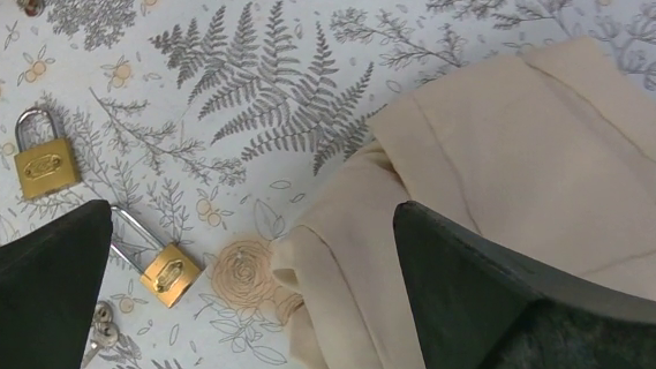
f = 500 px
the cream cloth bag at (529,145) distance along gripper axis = 7.7 centimetres
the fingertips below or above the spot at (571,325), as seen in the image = above
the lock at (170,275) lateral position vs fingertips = 5.0 centimetres to the left
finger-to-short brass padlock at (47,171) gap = 21.1 centimetres
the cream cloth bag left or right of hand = right
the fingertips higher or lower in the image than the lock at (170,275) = higher
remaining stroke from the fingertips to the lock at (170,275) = 5.1 centimetres
